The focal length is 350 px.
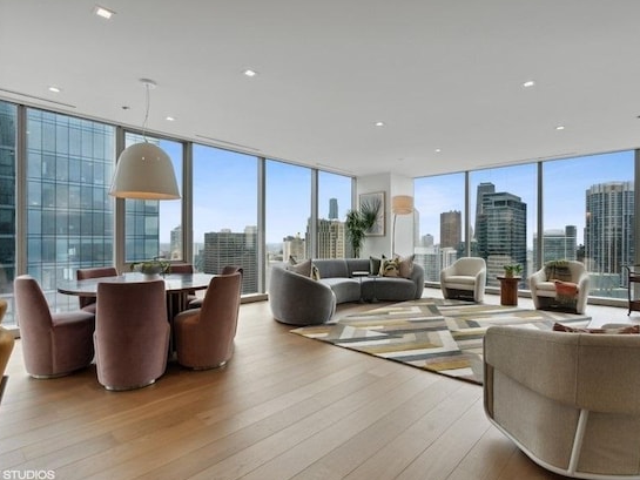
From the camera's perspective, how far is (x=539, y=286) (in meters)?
5.73

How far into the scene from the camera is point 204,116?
454 centimetres

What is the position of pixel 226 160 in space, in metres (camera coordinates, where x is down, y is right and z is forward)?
(-1.41, -1.65, 6.24)

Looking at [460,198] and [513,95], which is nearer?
[513,95]

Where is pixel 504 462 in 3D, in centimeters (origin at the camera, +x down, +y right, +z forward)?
(119, 98, 184)

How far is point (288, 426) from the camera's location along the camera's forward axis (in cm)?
223

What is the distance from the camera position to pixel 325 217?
8.04 metres

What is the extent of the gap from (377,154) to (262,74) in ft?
11.5

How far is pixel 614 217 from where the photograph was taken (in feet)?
19.8

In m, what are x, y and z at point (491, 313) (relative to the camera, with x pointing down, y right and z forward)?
(1.14, 2.66, 5.35)

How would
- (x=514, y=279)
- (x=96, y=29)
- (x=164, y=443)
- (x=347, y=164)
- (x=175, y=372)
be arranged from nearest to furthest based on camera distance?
(x=164, y=443) → (x=96, y=29) → (x=175, y=372) → (x=514, y=279) → (x=347, y=164)

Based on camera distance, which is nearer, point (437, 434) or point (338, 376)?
point (437, 434)

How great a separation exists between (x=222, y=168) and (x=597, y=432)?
5.90 m

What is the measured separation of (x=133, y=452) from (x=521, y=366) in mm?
2135

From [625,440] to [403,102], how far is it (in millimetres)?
3543

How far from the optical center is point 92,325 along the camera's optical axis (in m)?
3.24

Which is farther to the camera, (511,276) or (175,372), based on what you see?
(511,276)

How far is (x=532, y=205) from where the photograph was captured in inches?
273

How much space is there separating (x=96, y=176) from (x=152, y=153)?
81.9 inches

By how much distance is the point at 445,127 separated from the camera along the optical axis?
4.84m

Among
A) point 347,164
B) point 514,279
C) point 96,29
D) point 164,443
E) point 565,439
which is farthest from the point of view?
point 347,164

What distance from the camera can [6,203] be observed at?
420 cm

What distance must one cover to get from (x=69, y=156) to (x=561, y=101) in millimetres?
6037
